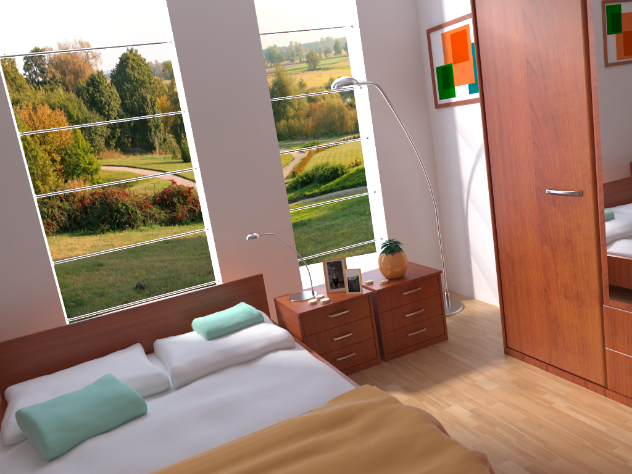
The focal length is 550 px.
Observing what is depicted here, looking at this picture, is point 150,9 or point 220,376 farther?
point 150,9

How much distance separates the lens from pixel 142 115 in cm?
502

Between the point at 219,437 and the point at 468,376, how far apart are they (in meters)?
1.37

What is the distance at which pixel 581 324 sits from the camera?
2421mm

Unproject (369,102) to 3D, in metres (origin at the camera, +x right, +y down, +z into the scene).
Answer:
(0.35, -0.89, 3.62)

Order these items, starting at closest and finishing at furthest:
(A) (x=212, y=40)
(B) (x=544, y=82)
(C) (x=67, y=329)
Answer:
(B) (x=544, y=82) < (C) (x=67, y=329) < (A) (x=212, y=40)

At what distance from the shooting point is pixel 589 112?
2152 mm

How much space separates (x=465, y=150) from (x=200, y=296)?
1.92 metres

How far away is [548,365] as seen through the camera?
267 cm

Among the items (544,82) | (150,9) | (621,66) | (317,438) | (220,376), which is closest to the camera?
(317,438)

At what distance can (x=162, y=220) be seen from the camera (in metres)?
5.20

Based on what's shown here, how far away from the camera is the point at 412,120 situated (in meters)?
3.77

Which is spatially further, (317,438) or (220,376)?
(220,376)

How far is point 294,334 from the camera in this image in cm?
293

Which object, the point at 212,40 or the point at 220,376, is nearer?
the point at 220,376

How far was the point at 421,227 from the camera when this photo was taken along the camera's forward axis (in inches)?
154

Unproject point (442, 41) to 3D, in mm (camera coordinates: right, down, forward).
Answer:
(814, -1254, 3513)

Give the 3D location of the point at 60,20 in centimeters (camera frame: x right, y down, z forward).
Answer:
(-218, -184, 466)

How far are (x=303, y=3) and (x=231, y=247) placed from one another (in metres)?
2.98

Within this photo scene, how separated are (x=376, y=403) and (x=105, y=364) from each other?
141cm

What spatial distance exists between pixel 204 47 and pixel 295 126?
230 cm

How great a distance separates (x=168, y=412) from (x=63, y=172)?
10.9 feet

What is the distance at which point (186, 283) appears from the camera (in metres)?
5.36
